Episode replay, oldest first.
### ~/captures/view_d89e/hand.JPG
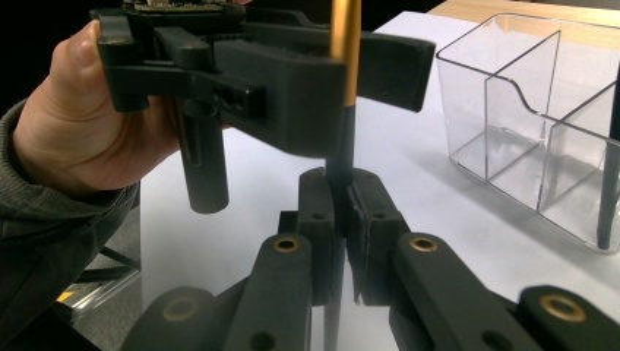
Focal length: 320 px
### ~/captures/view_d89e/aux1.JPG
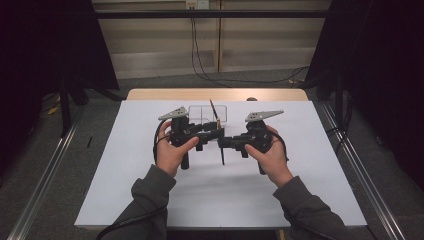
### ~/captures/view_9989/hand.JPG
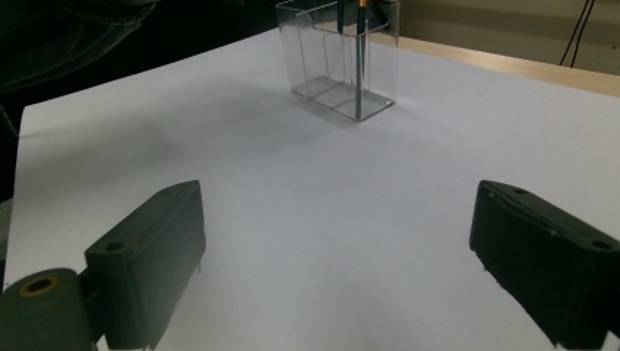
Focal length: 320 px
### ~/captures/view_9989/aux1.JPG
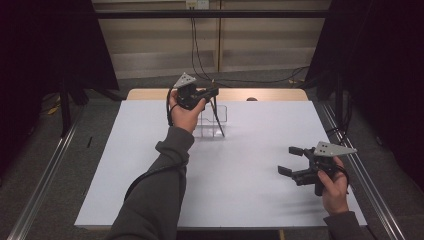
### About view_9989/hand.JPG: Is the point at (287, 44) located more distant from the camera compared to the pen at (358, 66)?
yes

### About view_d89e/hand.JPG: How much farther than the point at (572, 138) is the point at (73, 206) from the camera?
Estimated 3.8 cm.

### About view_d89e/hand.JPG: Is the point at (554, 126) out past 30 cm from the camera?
no

